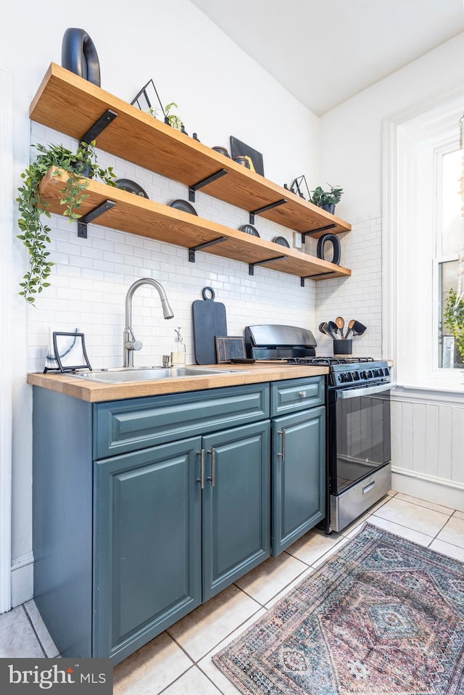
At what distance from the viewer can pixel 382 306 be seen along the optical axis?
2.77m

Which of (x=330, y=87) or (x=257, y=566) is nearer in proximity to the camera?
(x=257, y=566)

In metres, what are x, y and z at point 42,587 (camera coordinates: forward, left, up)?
(1.40, 0.77, -0.97)

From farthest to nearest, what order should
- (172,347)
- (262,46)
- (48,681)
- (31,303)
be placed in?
(262,46) > (172,347) > (31,303) > (48,681)

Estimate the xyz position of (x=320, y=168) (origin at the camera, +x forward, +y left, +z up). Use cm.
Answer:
(324, -83, 167)

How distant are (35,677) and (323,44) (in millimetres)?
3727

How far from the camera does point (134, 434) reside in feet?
3.62

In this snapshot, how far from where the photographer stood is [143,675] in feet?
3.76

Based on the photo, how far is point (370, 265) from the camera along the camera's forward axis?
9.40 feet

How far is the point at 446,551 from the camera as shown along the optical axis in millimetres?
1849

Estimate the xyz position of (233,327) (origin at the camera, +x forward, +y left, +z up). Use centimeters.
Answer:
(246, -1, 14)

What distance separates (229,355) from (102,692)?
165 centimetres

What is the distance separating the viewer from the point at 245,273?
8.42ft

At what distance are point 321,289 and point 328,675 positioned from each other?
2.68 metres

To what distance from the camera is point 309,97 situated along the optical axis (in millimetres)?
3004

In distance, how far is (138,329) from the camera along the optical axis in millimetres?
1909

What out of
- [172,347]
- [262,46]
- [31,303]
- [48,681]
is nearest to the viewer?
[48,681]

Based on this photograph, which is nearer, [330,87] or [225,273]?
[225,273]

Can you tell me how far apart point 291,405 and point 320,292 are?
70.1 inches

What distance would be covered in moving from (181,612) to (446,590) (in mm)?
1193

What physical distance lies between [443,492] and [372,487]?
1.85 ft

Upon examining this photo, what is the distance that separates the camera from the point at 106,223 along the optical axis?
174 centimetres

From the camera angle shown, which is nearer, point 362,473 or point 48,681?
point 48,681
